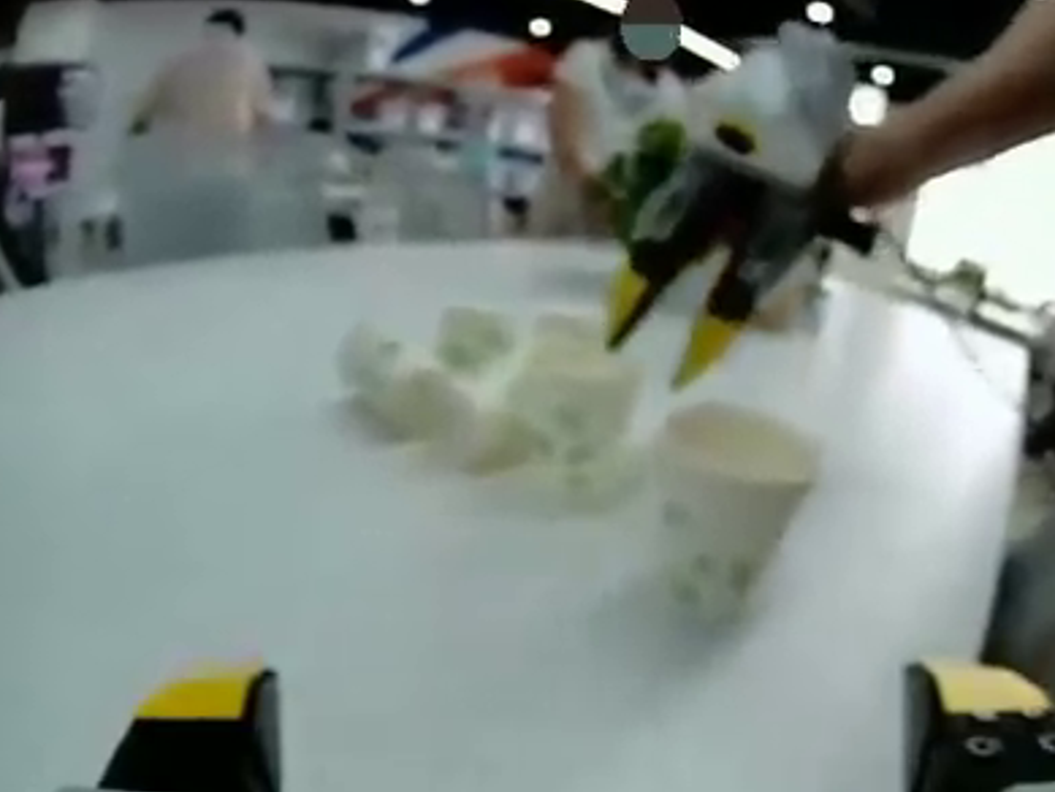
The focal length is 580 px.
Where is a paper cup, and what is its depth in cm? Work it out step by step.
Position in the image: (755, 451)
Edge pixels: (668, 579), (761, 416)
Apparent size = sqrt((761 - 668)^2 + (579 - 416)^2) = 188 px
Actual size: about 9.0 cm
Depth = focal length * actual size / apparent size = 580 * 9.0 / 188 = 27.8 cm
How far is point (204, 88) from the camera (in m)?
1.611
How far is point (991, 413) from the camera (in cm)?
70.1
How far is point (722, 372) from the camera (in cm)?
63.0
